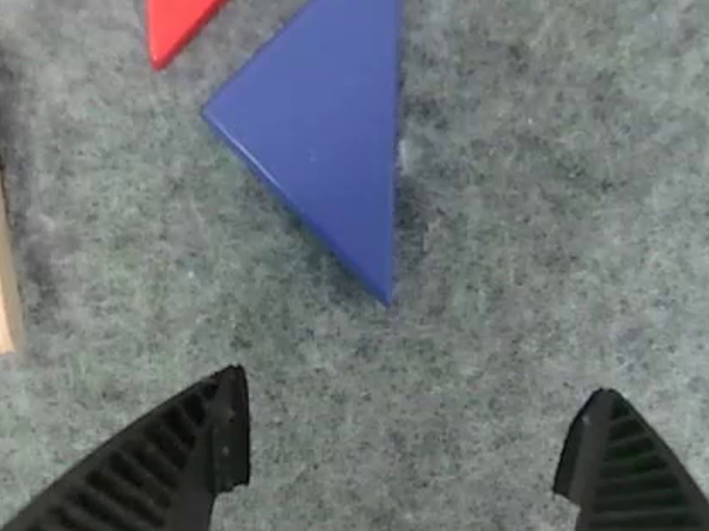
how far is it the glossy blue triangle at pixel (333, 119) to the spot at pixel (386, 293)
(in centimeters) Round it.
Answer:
3
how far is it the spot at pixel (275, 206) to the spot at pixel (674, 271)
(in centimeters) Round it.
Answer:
8
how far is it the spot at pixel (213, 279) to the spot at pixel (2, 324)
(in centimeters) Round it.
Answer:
4
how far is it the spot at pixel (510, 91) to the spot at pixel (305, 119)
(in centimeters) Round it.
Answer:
4
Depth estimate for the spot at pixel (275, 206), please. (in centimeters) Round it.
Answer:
14
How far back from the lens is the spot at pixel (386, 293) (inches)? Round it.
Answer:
6
